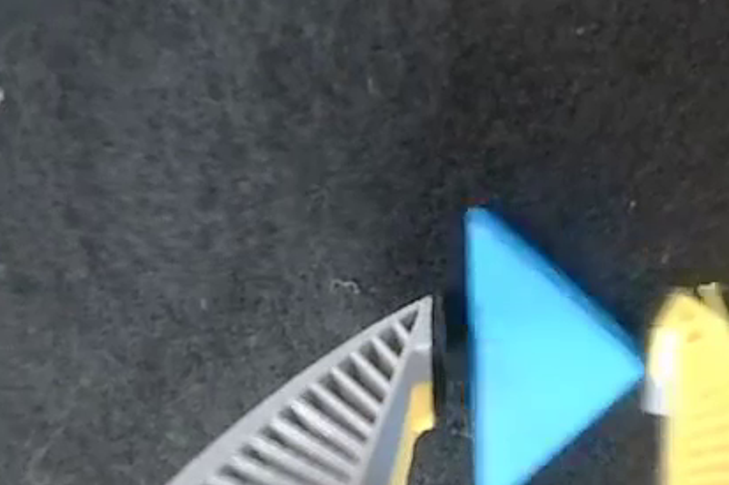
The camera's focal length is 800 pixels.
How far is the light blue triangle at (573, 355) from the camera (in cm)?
11.6
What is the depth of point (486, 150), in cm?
11.2
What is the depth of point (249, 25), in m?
0.106
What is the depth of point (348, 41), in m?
0.106
